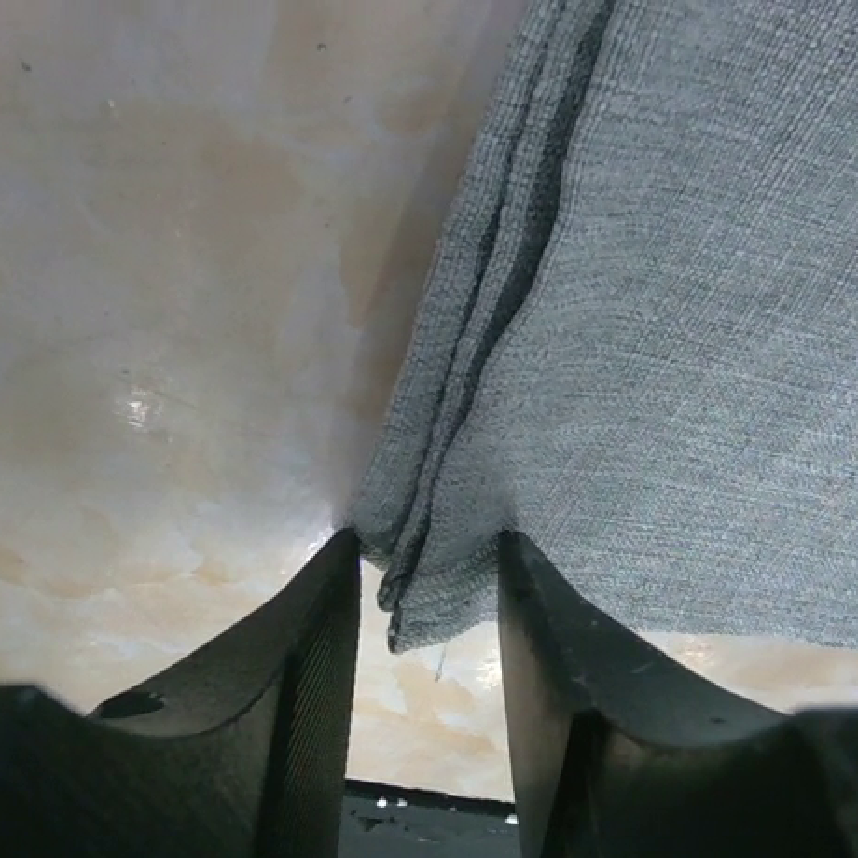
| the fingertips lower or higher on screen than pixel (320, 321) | lower |
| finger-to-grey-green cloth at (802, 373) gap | 7 centimetres |
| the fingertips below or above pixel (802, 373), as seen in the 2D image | below |
